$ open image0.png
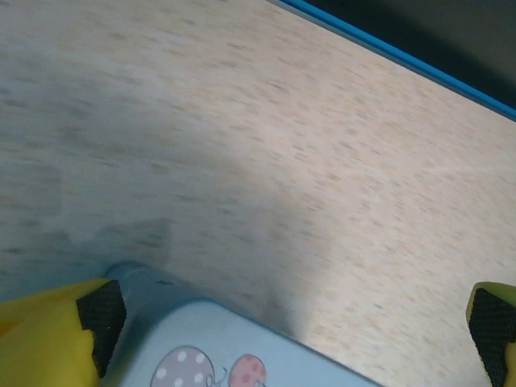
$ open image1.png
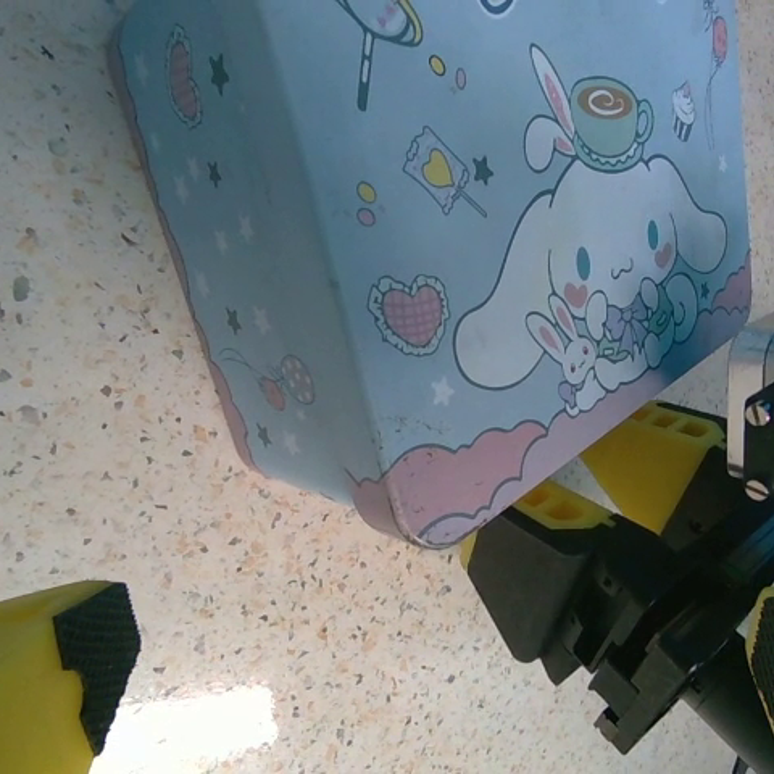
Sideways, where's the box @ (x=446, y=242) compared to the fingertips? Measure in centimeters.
right 0.1
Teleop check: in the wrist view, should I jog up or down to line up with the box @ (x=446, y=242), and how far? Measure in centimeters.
up 4.2
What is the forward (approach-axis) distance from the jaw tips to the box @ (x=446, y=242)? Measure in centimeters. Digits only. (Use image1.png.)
5.6
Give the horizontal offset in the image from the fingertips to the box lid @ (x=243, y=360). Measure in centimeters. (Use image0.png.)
left 1.4
